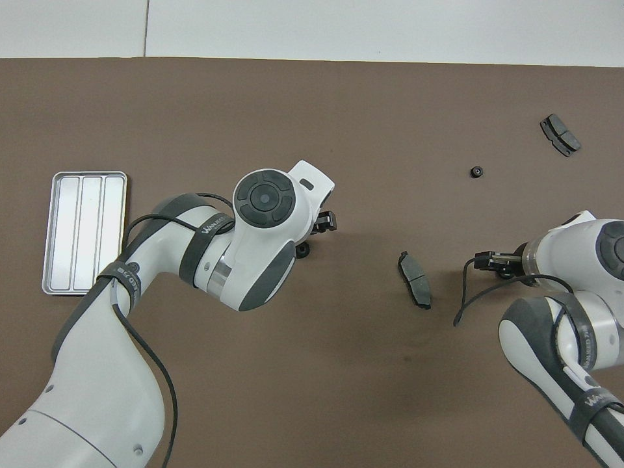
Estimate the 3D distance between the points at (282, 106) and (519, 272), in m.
0.56
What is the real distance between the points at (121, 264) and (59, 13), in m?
0.77
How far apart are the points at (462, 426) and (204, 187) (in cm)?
67.6
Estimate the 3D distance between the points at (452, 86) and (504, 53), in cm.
13.6
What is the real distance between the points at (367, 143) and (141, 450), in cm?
68.1
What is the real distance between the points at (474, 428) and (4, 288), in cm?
93.0
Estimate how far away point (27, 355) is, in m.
0.83
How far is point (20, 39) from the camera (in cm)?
93.6
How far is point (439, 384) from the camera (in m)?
0.85
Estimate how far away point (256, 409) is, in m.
0.83
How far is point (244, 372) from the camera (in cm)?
84.7
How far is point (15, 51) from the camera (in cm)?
93.0
